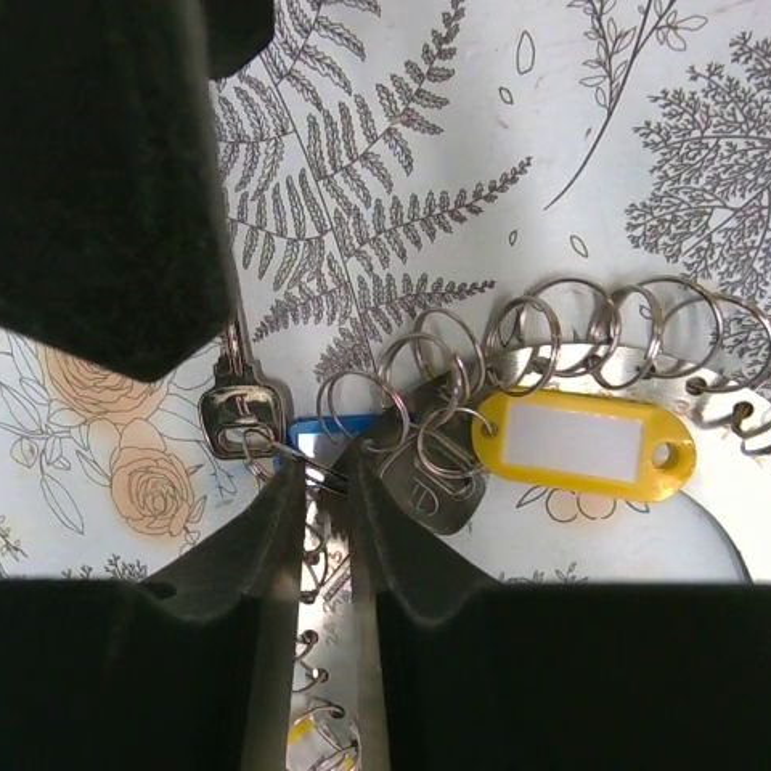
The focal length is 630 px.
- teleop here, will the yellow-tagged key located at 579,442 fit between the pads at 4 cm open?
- Yes.
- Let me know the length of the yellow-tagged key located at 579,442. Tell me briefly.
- Estimated 4.9 cm.
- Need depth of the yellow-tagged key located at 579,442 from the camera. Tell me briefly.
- 14.5 cm.
